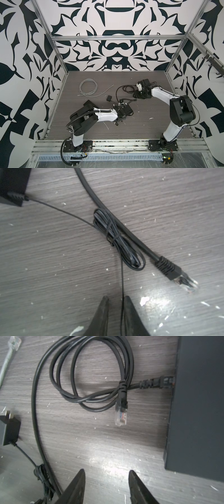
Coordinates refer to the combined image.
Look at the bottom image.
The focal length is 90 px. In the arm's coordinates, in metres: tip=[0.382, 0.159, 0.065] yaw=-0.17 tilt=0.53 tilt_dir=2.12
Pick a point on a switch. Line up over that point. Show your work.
Switch: at (211, 409)
Spot straight below the gripper: (118, 454)
Error right in the picture: about 0.089 m
Error up in the picture: about 0.061 m
Picture right, in the arm's axes = (cos(yaw), sin(yaw)) = (cos(-0.17), sin(-0.17)) = (0.986, -0.169)
Picture up, in the arm's axes = (-sin(yaw), cos(yaw)) = (0.169, 0.986)
Move = error right * picture right + error up * picture up = 0.089 * (0.986, -0.169) + 0.061 * (0.169, 0.986) = (0.098, 0.045) m
Target = tip + move = (0.382, 0.159) + (0.098, 0.045) = (0.480, 0.204) m
Distance to move = sqrt(0.098^2 + 0.045^2) = 0.108 m
Already lined up (within 0.02 m)? 0.108 >= 0.02, so no
